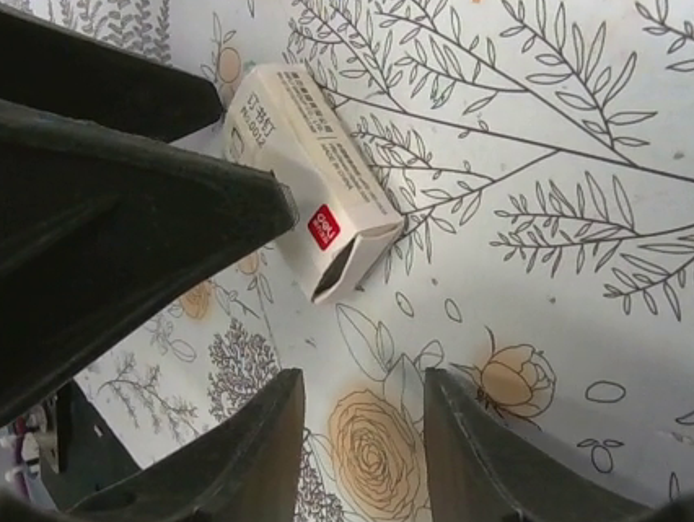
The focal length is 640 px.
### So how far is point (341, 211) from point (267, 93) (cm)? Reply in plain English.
The real-world distance between point (341, 211) and point (267, 93) is approximately 3.9 cm.

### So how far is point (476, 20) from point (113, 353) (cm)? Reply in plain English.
The real-world distance between point (476, 20) and point (113, 353) is approximately 24.8 cm.

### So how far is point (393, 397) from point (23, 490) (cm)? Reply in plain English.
The real-world distance between point (393, 397) and point (23, 490) is approximately 44.8 cm.

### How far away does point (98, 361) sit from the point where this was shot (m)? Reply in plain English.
From the lens, point (98, 361) is about 0.331 m away.

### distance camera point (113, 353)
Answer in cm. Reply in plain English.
Point (113, 353) is at a depth of 31.5 cm.

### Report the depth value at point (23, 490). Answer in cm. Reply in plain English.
Looking through the camera, point (23, 490) is about 49.7 cm away.

